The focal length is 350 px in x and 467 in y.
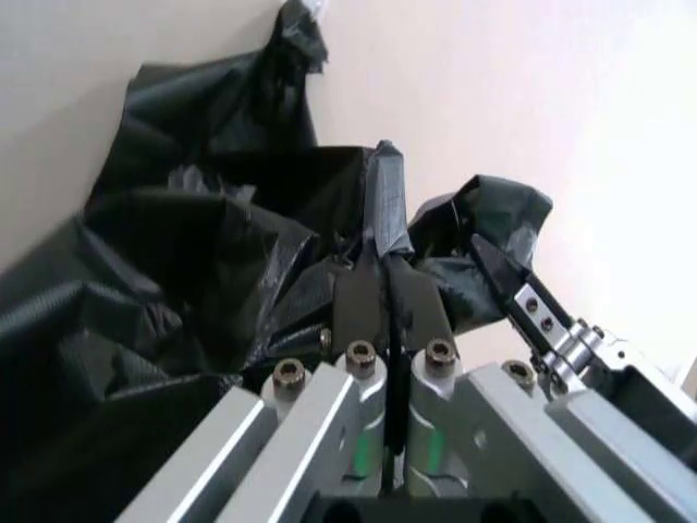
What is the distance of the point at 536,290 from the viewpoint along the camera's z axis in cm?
19.7

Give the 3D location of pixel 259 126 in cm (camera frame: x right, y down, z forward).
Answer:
(-10.0, -11.9, 40.6)

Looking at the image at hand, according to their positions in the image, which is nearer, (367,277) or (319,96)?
(367,277)

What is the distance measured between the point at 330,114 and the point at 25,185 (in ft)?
1.120

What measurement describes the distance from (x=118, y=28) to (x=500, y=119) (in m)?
0.641

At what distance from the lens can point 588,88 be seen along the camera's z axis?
0.702m

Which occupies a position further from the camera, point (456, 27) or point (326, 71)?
point (456, 27)

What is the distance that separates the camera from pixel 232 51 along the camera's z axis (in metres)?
0.398

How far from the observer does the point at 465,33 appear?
1.969 ft

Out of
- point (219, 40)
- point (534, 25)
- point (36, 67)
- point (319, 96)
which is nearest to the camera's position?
point (36, 67)

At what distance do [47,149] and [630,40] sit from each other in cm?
89.5

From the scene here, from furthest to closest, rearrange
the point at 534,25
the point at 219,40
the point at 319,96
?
the point at 534,25, the point at 319,96, the point at 219,40

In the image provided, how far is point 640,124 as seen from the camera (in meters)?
0.680

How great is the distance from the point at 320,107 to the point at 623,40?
605 millimetres

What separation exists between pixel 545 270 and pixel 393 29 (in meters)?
0.537

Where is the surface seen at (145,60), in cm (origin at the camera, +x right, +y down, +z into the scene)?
(-20.4, -15.5, 35.4)

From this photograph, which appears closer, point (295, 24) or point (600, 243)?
point (295, 24)

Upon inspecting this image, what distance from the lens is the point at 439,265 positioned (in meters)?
0.197

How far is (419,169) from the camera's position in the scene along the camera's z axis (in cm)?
62.9

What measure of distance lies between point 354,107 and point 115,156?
1.036ft

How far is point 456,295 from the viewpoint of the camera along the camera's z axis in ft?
0.641

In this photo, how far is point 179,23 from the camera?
361 mm

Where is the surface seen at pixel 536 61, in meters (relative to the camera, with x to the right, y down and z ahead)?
(0.321, -0.257, 0.592)
